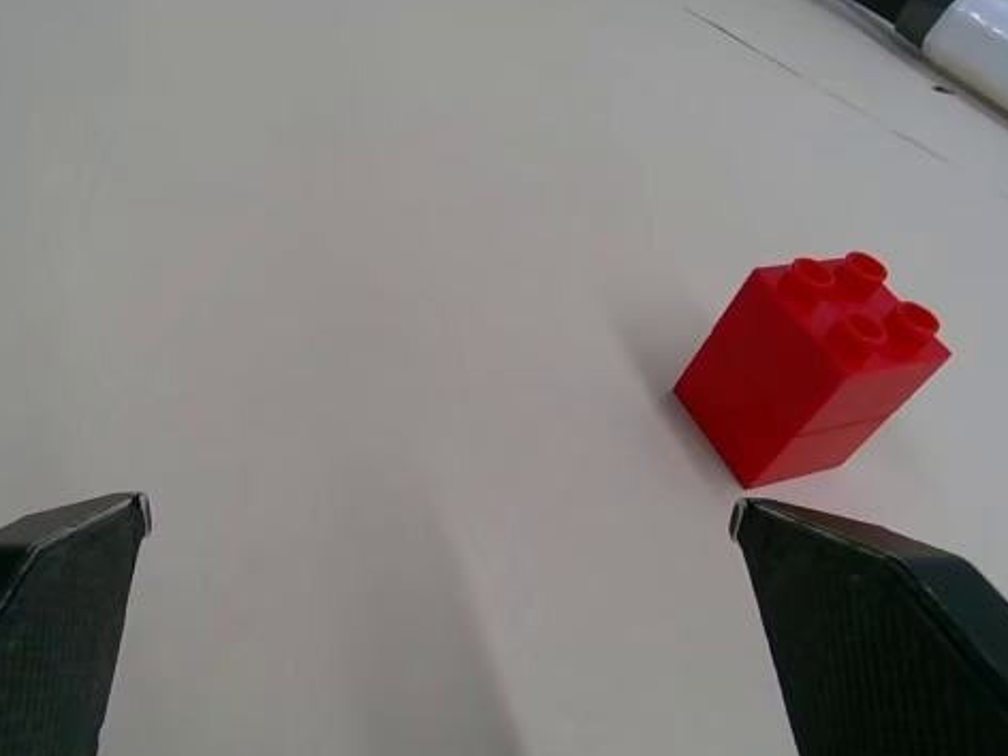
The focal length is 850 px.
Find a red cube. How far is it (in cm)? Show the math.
Location: (814, 370)
Edges: (715, 450), (884, 281)
Apparent size = √((884 − 715)² + (450 − 281)²) = 239 px
Actual size ≈ 4.8 cm
Distance = focal length × actual size / apparent size = 850 × 4.8 / 239 = 17.1 cm
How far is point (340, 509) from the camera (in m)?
0.16
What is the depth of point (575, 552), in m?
0.16
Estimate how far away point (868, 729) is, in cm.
7.3
